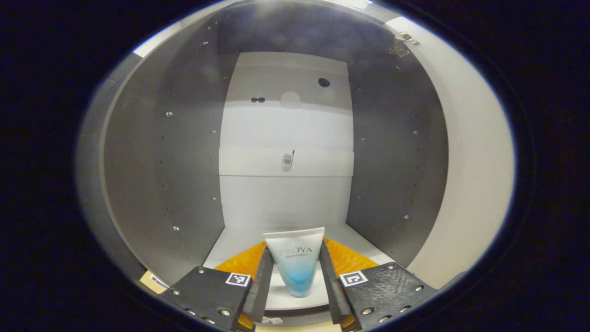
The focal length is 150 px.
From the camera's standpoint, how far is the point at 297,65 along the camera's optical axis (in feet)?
1.195

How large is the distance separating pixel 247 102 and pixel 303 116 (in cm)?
16.0

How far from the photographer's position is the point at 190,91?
0.158m

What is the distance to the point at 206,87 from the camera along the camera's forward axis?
0.211m

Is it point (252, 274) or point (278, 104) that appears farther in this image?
point (278, 104)

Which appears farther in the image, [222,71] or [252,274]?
[222,71]

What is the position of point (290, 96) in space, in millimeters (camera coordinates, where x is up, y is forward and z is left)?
(232, 370, 8)

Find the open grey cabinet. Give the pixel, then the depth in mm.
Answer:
(184, 152), 183 mm

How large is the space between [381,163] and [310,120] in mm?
225

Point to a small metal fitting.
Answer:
(287,161)

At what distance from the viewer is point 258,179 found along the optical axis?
368mm

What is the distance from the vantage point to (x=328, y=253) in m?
0.101

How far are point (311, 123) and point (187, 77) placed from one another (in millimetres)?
325

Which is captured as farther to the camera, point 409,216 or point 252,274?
point 409,216

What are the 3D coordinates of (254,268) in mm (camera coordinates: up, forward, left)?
(-83, 81, 28)

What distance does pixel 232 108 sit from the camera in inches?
13.65

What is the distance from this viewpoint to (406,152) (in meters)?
0.203

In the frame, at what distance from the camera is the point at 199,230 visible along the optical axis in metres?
0.214

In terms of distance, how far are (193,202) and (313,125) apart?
352 mm
